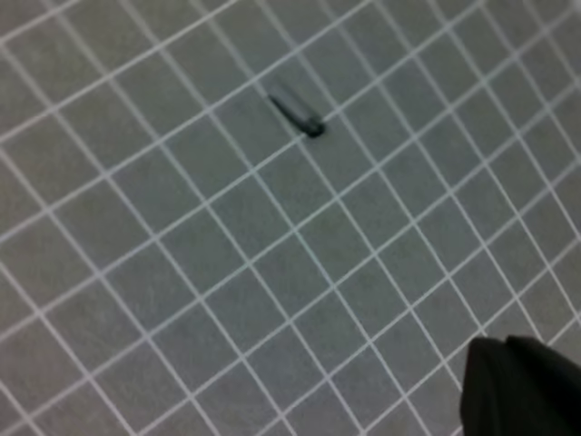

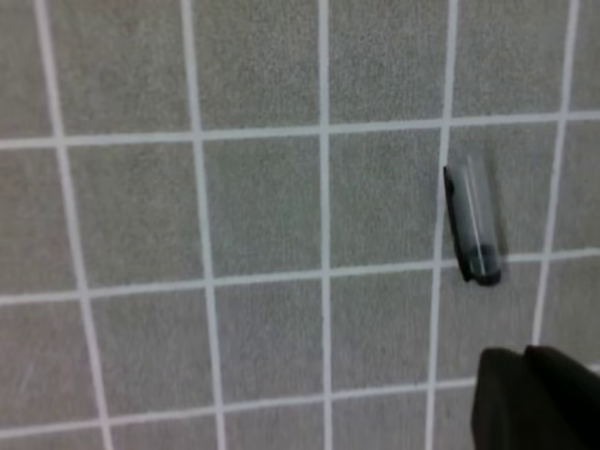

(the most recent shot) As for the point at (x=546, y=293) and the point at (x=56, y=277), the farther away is the point at (x=546, y=293).
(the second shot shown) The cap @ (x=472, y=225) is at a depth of nineteen centimetres.
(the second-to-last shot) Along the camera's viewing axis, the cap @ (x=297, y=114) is thirty-eight centimetres out.
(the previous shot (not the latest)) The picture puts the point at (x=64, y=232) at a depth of thirty-three centimetres.
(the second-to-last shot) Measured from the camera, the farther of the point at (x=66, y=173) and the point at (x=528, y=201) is the point at (x=528, y=201).
